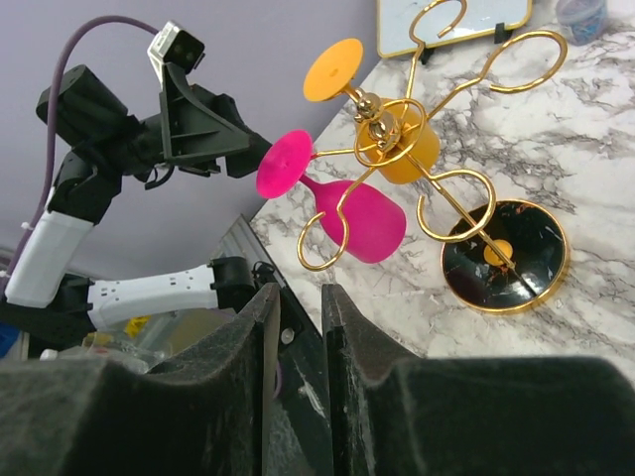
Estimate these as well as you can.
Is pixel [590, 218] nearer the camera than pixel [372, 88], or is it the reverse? pixel [590, 218]
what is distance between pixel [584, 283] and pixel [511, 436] 19.9 inches
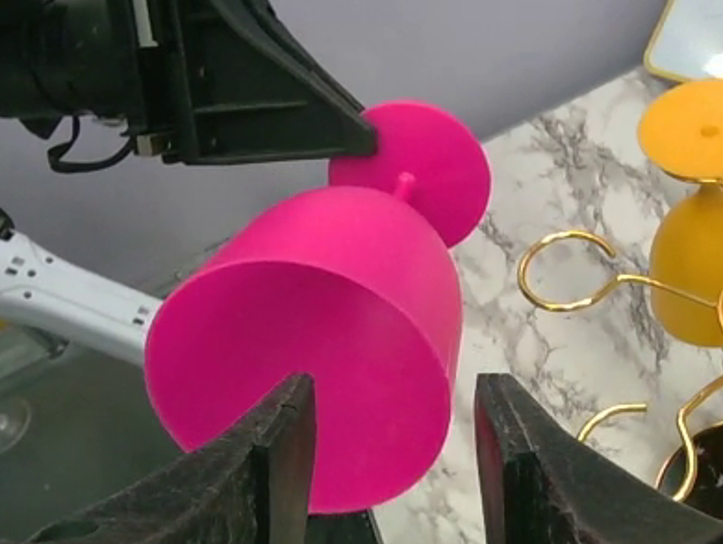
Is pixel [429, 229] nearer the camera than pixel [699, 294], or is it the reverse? pixel [429, 229]
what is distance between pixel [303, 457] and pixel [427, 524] 20.8 inches
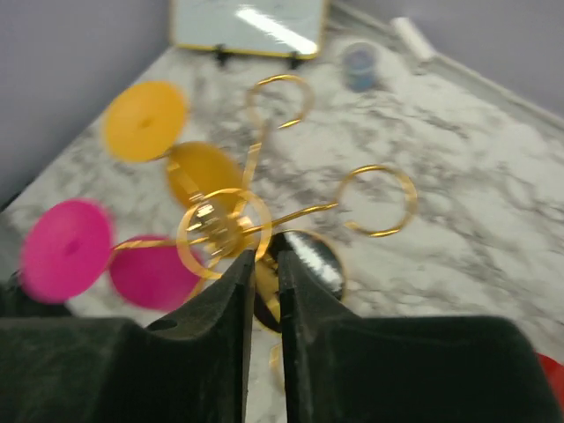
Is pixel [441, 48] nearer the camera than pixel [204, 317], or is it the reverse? pixel [204, 317]
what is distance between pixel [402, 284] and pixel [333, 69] 15.5 inches
